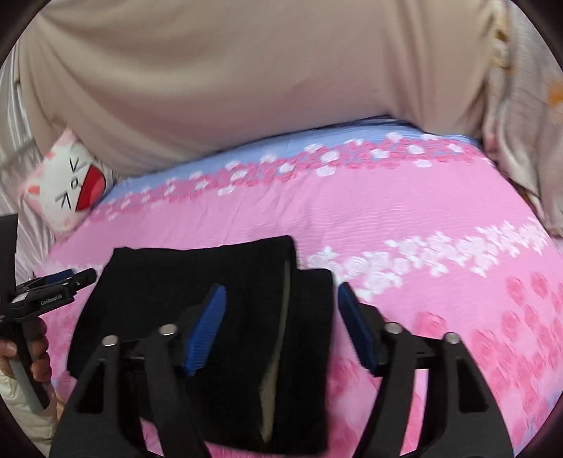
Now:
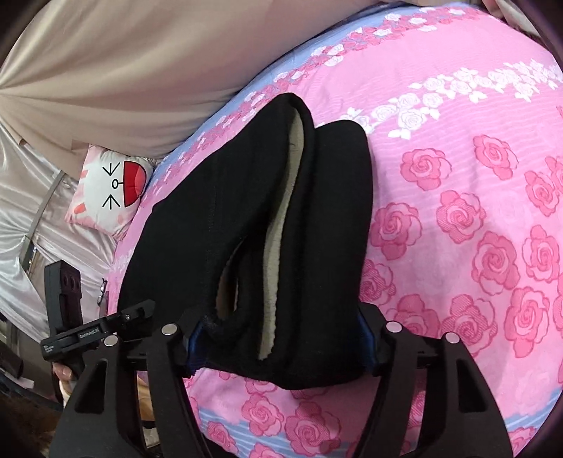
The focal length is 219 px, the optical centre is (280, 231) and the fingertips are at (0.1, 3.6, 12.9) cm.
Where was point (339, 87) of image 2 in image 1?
[323, 212]
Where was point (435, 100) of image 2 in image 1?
[403, 267]
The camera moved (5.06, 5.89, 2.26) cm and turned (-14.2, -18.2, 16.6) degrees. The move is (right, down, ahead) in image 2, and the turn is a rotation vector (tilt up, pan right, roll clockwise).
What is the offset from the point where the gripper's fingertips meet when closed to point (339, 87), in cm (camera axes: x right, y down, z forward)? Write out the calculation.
In image 1: (323, 212)
Lens distortion: too large to triangulate
Estimated depth ≈ 22.5 cm
Right of the camera ≈ 7.5 cm
Down from the camera ≈ -18.2 cm
From the fingertips = (right, down, depth) - fingertips = (7.5, -18.2, 22.5) - (0.1, 3.6, 12.9) = (7.4, -21.8, 9.6) cm
Between the fingers? no
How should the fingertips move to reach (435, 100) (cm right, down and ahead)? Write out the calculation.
In image 1: (403, 267)
Lens distortion: too large to triangulate
Estimated depth ≈ 12.7 cm
Right of the camera ≈ 13.5 cm
Down from the camera ≈ -11.4 cm
From the fingertips = (right, down, depth) - fingertips = (13.5, -11.4, 12.7) - (0.1, 3.6, 12.9) = (13.4, -15.0, -0.2) cm
Between the fingers? no
